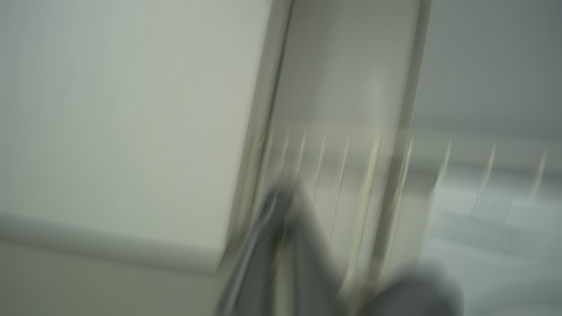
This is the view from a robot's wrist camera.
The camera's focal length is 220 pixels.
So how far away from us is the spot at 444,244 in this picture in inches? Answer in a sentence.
From the viewpoint of this photo, the spot at 444,244 is 17.3 in away.
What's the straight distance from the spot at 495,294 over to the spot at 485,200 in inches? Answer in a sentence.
The segment joining the spot at 495,294 and the spot at 485,200 has a length of 7.0 in.
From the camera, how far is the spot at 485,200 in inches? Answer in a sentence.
The camera is separated from the spot at 485,200 by 16.6 in.
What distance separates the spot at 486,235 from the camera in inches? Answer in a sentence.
The camera sees the spot at 486,235 at a depth of 16.0 in.
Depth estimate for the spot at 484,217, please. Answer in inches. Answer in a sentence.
The camera is separated from the spot at 484,217 by 16.3 in.
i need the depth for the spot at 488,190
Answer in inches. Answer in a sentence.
From the viewpoint of this photo, the spot at 488,190 is 16.7 in away.
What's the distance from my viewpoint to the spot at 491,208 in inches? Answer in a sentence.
Seen from the camera, the spot at 491,208 lies at a depth of 16.2 in.
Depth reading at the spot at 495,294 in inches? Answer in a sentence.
The camera depth at the spot at 495,294 is 15.2 in.
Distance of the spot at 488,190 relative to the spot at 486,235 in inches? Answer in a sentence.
The estimated distance from the spot at 488,190 to the spot at 486,235 is 3.6 in.
